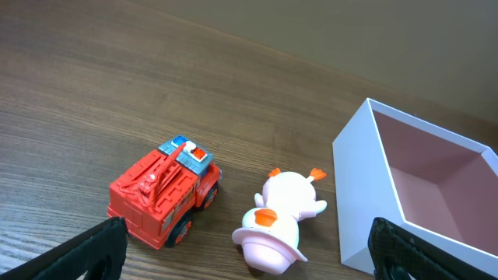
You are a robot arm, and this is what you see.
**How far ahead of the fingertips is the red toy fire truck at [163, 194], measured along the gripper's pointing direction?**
0.070 m

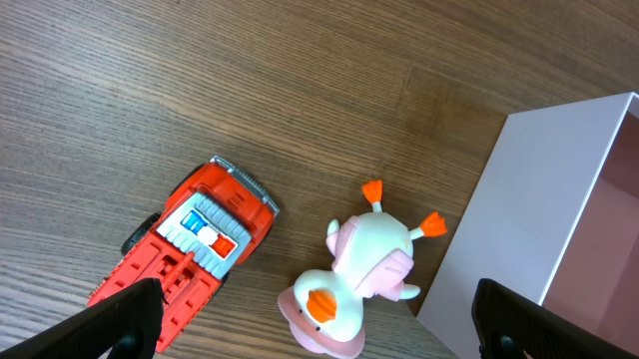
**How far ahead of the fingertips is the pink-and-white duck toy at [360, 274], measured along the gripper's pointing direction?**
0.089 m

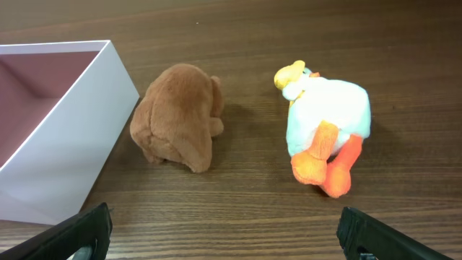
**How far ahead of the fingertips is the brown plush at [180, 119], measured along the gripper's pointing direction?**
0.127 m

